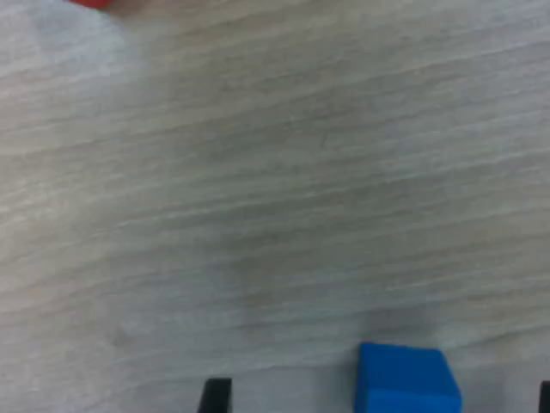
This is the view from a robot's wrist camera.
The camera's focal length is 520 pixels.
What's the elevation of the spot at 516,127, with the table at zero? about 0.0 cm
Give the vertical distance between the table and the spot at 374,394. about 2.6 cm
